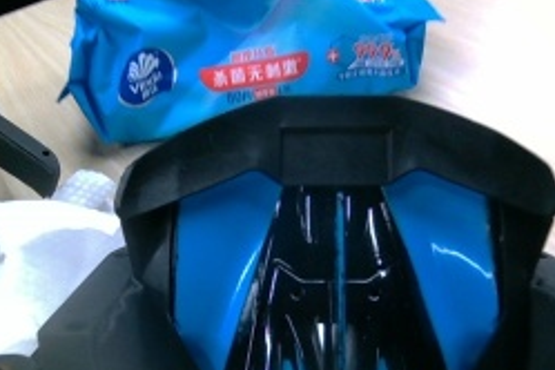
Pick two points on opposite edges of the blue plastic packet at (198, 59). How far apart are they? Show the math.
Physical span ≈ 18.6 cm
Endpoints: (72, 59), (420, 59)
Apparent span = 420 - 72 = 348 px
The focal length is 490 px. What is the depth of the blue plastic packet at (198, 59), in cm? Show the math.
Depth = focal length * physical span / apparent span = 490 * 18.6 / 348 = 26.2 cm
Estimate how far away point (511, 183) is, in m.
0.073
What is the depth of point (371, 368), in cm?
8.0
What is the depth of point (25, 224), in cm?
18.9
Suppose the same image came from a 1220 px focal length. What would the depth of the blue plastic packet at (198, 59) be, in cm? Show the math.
Depth = focal length * physical span / apparent span = 1220 * 18.6 / 348 = 65.2 cm
